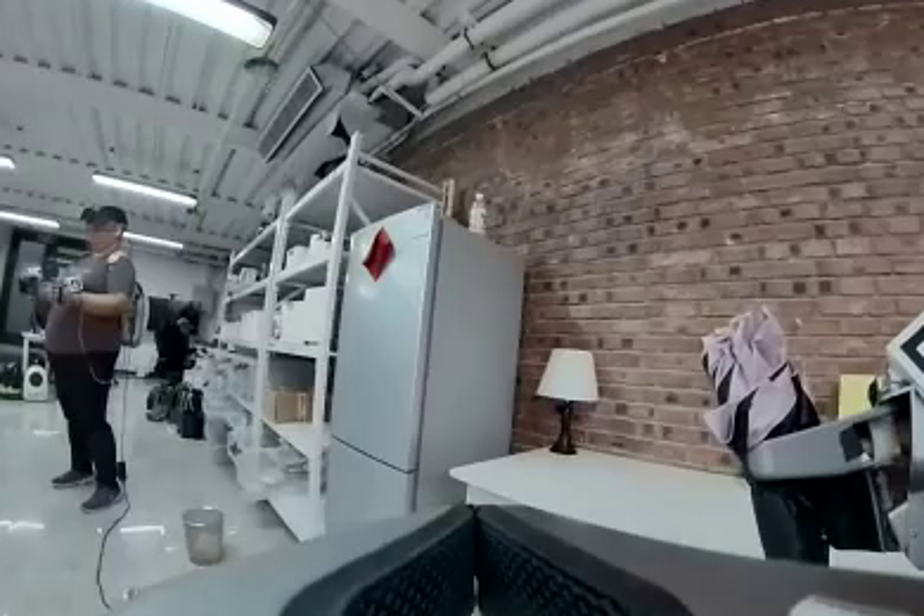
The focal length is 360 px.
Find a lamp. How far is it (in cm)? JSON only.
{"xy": [572, 370], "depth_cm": 118.1}
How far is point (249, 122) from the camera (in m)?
2.580
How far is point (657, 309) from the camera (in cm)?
117.5
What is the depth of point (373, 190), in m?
1.677
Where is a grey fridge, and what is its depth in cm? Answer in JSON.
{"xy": [430, 332], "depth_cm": 109.3}
